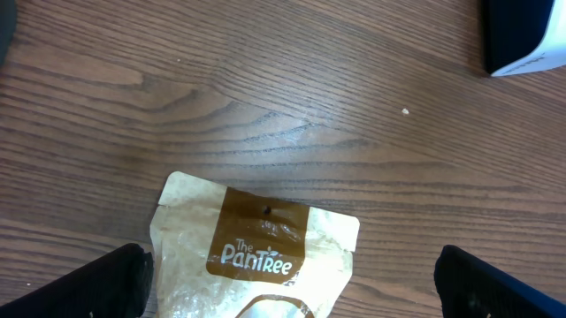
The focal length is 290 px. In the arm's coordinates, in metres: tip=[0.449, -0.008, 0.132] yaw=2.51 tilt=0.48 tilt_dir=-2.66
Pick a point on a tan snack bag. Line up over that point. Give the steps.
Tan snack bag: pixel (254, 251)
Spot straight below the gripper: (245, 198)
Error right in the image ≈ 0.005 m
Error up in the image ≈ -0.035 m
Image right, in the arm's axes = (cos(yaw), sin(yaw)) = (cos(2.51), sin(2.51)) = (-0.807, 0.590)
Image up, in the arm's axes = (-sin(yaw), cos(yaw)) = (-0.590, -0.807)
Move = error right * image right + error up * image up = 0.005 * (-0.807, 0.590) + (-0.035) * (-0.590, -0.807) = (0.017, 0.031) m
Target = tip + move = (0.449, -0.008) + (0.017, 0.031) = (0.466, 0.023) m
Length of the move = sqrt(0.017^2 + 0.031^2) = 0.035 m
Lined up already (within 0.02 m)? 0.035 >= 0.02, so no
